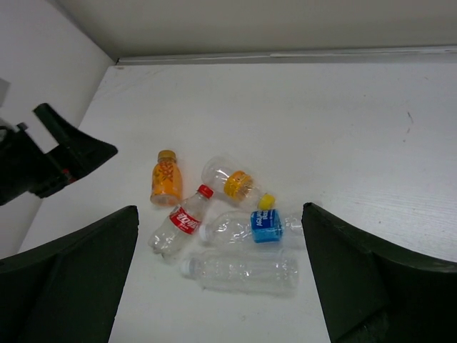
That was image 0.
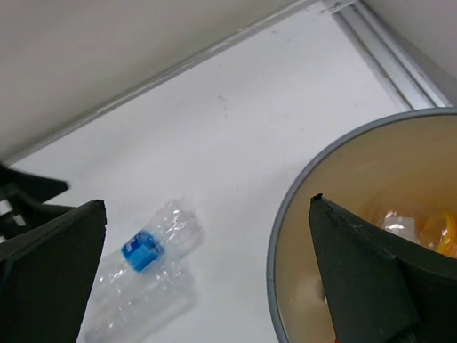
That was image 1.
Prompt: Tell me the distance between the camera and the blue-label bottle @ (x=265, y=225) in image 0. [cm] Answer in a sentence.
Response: That's 46.1 cm.

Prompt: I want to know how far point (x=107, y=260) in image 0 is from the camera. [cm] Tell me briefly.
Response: Approximately 11.1 cm.

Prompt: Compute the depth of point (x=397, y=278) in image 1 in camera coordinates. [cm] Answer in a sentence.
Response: It's 7.7 cm away.

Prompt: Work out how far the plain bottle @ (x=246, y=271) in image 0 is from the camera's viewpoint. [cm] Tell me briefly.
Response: About 50.2 cm from the camera.

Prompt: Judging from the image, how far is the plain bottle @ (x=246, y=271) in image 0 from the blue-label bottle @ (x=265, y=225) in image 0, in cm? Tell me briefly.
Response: Roughly 10.4 cm in a straight line.

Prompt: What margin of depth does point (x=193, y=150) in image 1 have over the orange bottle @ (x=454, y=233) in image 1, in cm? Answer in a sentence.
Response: The gap is 32.3 cm.

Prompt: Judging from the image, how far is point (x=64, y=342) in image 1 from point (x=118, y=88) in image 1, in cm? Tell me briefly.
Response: 79.1 cm or so.

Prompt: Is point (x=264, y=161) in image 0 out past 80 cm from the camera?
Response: No.

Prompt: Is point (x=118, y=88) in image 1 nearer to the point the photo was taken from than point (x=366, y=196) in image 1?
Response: No.

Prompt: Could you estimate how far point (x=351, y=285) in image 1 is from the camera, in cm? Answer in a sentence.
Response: I'd say 10.4 cm.

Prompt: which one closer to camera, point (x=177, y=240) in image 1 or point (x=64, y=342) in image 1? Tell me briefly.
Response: Going with point (x=64, y=342) in image 1.

